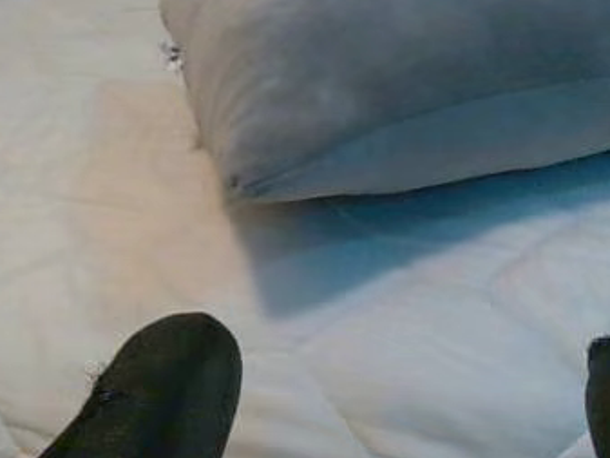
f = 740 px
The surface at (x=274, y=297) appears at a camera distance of 39.3cm.
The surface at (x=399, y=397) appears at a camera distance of 34.4cm.
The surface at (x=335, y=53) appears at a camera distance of 33.5cm.
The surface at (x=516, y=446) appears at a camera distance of 33.3cm.
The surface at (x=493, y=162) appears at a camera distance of 39.7cm.
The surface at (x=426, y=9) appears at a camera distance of 34.0cm.
